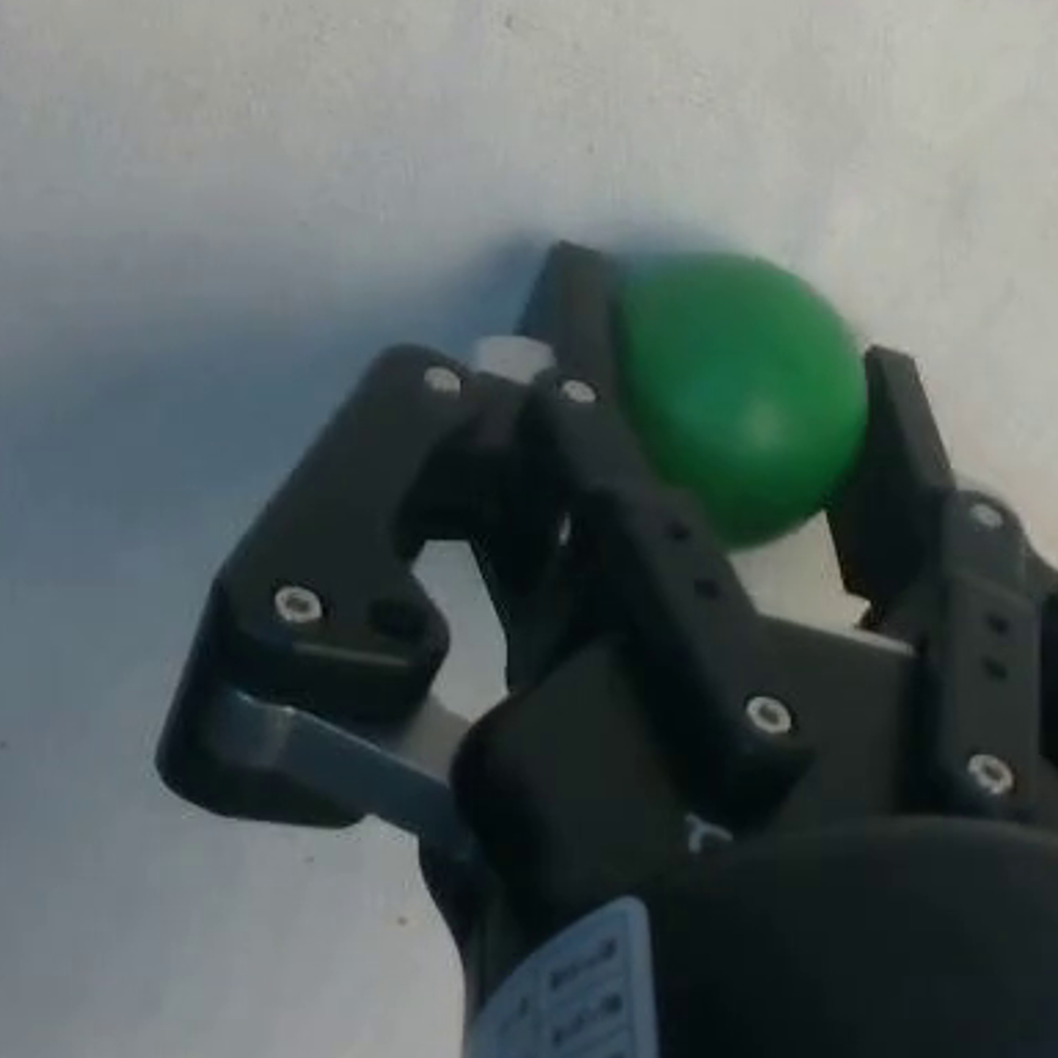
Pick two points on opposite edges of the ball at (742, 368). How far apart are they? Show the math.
True span ≈ 4.3 cm
Edges: (733, 253), (757, 544)
Span in the image = √((757 − 733)² + (544 − 253)²) = 292 px
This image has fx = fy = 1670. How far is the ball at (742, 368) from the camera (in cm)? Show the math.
Distance = focal length × true span ÷ span in the image = 1670 × 4.3 ÷ 292 = 24.6 cm
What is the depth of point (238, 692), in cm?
15.1
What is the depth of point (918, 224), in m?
0.261
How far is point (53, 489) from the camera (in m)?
0.283
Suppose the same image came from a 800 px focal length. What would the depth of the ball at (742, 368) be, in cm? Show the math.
Distance = focal length × true span ÷ span in the image = 800 × 4.3 ÷ 292 = 11.8 cm
